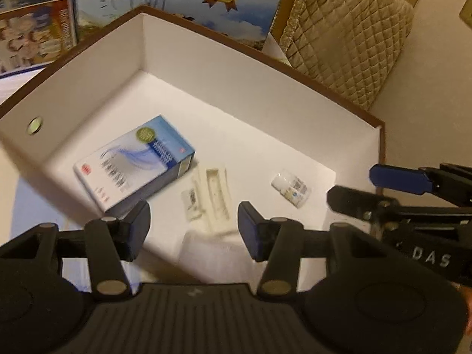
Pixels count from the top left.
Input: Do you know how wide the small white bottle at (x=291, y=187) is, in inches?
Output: around 1.2 inches
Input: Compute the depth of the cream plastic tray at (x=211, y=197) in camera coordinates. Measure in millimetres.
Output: around 291 millimetres
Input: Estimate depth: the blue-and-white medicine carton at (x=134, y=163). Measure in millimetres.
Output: around 283 millimetres
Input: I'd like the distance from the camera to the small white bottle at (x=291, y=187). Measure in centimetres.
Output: around 31.3 centimetres
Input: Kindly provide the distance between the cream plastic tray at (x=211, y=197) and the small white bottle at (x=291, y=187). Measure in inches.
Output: around 3.9 inches
